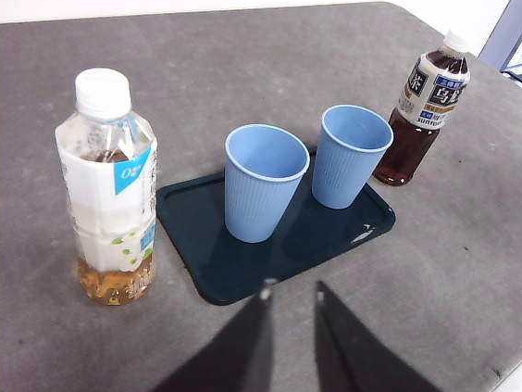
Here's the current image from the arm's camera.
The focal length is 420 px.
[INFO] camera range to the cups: 39.0 centimeters
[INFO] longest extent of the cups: 12.0 centimeters
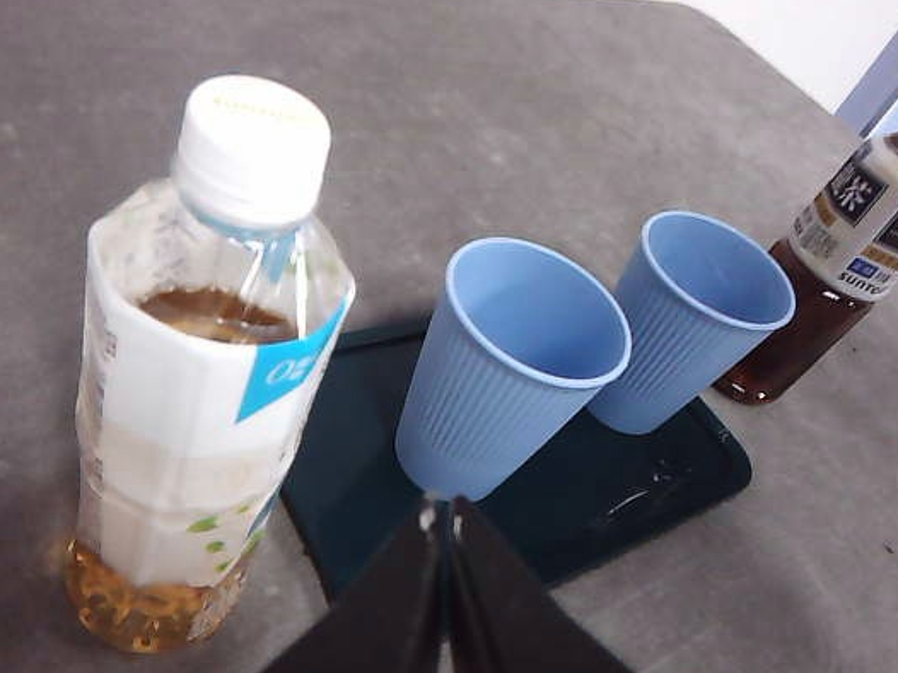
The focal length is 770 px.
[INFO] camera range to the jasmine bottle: 17.4 centimeters
